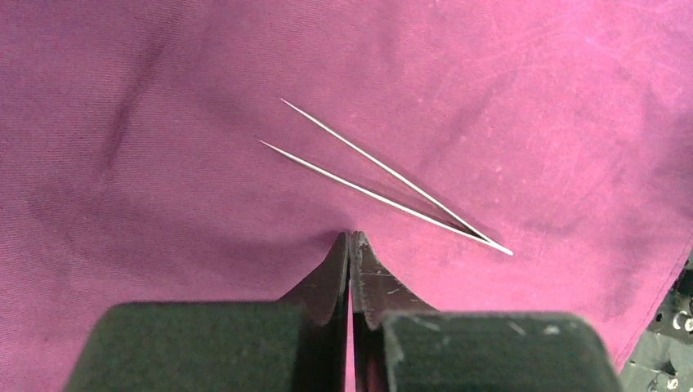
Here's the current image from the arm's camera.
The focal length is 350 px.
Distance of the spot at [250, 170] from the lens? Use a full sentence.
The estimated depth of the spot at [250, 170] from the camera is 133 mm.
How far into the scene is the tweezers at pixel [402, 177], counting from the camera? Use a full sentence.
From the viewpoint of this photo, the tweezers at pixel [402, 177] are 150 mm away.
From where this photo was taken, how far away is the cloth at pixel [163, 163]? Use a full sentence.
The picture puts the cloth at pixel [163, 163] at a depth of 123 mm.
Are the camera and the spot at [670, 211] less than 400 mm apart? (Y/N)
Y.
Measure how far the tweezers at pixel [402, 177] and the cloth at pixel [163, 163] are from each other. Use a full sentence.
The direct distance between the tweezers at pixel [402, 177] and the cloth at pixel [163, 163] works out to 91 mm.
